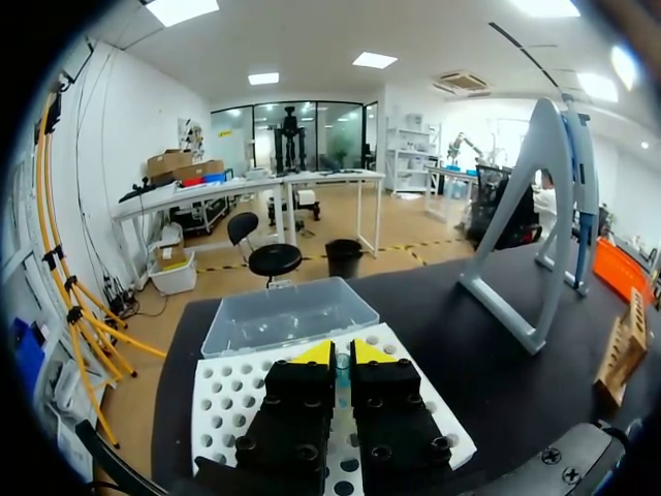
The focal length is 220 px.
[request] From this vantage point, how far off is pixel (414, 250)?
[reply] ~2130 millimeters.
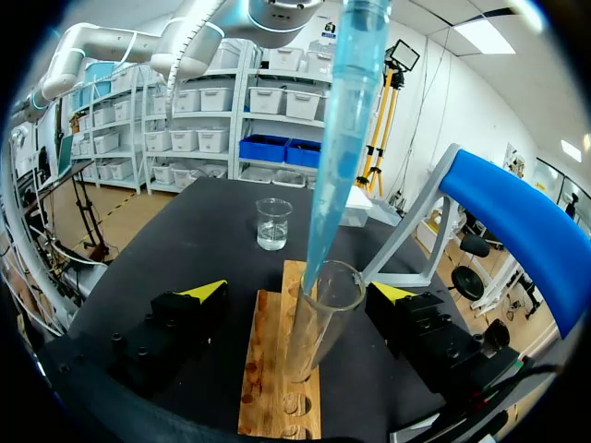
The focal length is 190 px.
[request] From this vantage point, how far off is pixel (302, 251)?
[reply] ~383 millimeters.
